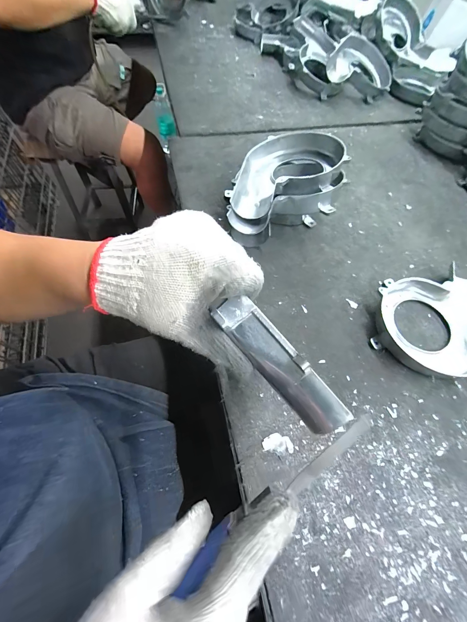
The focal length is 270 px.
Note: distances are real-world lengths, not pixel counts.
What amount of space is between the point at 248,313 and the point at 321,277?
0.805ft

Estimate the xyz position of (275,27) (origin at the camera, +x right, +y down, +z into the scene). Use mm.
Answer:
(117, -795, 747)

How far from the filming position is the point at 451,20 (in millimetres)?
723

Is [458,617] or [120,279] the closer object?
[120,279]

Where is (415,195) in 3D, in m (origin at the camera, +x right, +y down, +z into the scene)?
(0.350, -0.222, 0.511)

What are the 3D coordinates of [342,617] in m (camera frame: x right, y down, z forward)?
(0.096, 0.269, 0.234)

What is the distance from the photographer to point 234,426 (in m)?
0.301

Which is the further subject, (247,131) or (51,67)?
(51,67)

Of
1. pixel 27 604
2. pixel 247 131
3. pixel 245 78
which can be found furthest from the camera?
pixel 245 78

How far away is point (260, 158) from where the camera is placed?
46.5cm

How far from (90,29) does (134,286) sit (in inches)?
36.99

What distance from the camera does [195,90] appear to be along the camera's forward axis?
0.619 metres

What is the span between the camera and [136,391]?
0.418 metres

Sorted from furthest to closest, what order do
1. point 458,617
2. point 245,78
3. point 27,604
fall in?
1. point 245,78
2. point 458,617
3. point 27,604

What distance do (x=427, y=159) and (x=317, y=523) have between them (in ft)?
2.343

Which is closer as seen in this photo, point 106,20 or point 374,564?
point 374,564

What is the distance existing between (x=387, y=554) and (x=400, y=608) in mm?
37

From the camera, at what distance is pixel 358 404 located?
0.322 metres

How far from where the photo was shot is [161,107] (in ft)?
4.692

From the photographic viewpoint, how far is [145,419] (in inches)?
15.57

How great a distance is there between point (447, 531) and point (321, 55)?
97.1 centimetres

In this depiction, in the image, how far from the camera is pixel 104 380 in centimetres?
40.7

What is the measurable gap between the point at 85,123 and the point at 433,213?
2.905 feet
